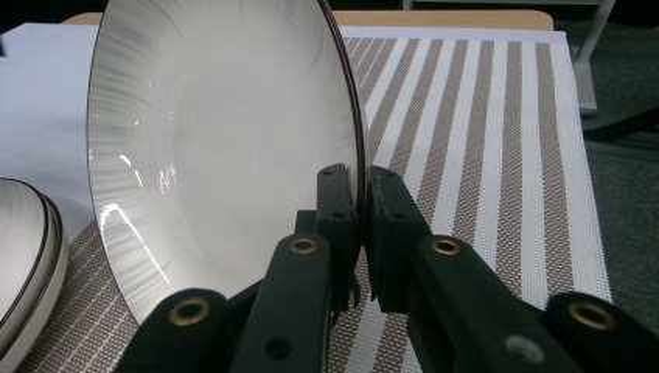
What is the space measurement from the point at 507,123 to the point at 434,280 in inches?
8.29

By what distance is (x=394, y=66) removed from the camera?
0.305 meters

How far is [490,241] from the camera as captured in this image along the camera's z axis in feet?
0.574

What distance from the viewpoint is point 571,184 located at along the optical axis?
19.4 cm

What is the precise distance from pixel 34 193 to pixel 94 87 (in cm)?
7.8

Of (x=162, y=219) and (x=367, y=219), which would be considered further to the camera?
(x=162, y=219)

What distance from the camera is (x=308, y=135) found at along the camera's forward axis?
129 mm

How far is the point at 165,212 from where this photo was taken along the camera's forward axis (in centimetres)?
18.4

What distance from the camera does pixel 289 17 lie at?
114 millimetres

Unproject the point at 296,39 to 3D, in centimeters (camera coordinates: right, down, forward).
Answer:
(-1.1, -5.0, 11.5)

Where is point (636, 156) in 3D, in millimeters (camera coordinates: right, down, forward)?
(952, -93, 1039)

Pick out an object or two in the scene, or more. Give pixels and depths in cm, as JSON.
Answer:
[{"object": "plate", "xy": [226, 148], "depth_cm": 16.6}, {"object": "mat", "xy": [498, 140], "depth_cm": 22.4}]

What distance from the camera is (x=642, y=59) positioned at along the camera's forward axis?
140.9 centimetres

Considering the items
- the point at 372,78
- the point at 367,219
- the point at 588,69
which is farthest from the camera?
the point at 588,69

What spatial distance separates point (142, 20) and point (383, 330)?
186 millimetres

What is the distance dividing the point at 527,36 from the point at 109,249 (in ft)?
1.210

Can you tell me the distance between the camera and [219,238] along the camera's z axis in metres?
0.170

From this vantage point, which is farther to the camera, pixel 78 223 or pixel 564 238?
pixel 78 223
